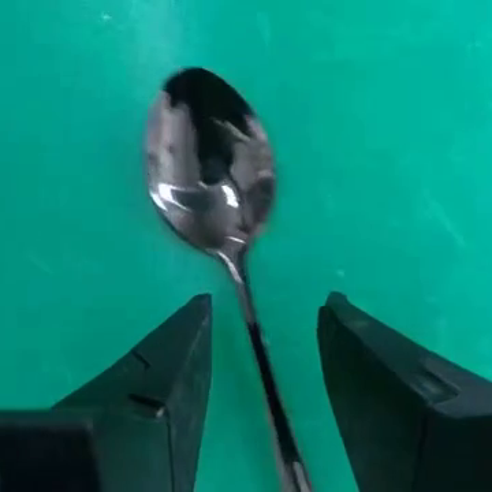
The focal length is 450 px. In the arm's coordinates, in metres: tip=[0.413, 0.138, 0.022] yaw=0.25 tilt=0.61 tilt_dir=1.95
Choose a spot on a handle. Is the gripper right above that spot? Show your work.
Handle: at (260, 360)
Spot straight below the gripper: (278, 329)
Error right in the picture ≈ -0.005 m
Error up in the picture ≈ -0.008 m
Picture right, in the arm's axes = (cos(yaw), sin(yaw)) = (cos(0.25), sin(0.25)) = (0.969, 0.247)
Picture up, in the arm's axes = (-sin(yaw), cos(yaw)) = (-0.247, 0.969)
Move = error right × picture right + error up × picture up = -0.005 × (0.969, 0.247) + (-0.008) × (-0.247, 0.969) = (-0.003, -0.009) m
Target = tip + move = (0.413, 0.138) + (-0.003, -0.009) = (0.410, 0.129) m
Length of the move = √((-0.003)² + (-0.009)²) = 0.009 m
Lined up (within 0.02 m)? 0.009 < 0.02, so yes
